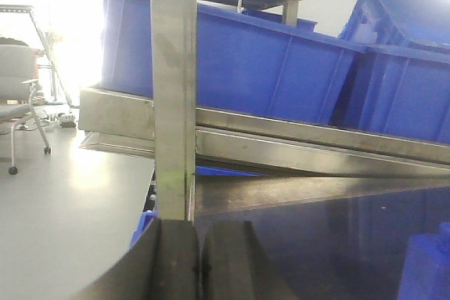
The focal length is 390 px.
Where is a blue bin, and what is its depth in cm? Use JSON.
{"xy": [400, 95], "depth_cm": 66.1}
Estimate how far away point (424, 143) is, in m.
0.659
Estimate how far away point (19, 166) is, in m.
2.653
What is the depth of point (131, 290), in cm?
7.9
